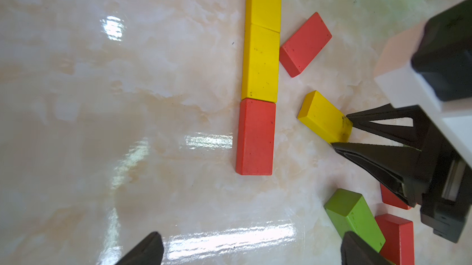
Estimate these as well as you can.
### Before approaching the slanted yellow block at [320, 116], how far must I move horizontally and vertically to be lined up, in centimetres?
right: 6.5 / up: 1.8

### How much further along its pointing direction must the tool tip go to reach the level of the slanted red block at [397, 251], in centimetres? Just the number.
6.9

### Give me the depth of the slanted yellow block at [320, 116]. Use centimetres. Just the number.
18.6

### How far is the slanted red block at [397, 251] displaced sideways from the gripper fingers, in centimetres?
right: 15.8

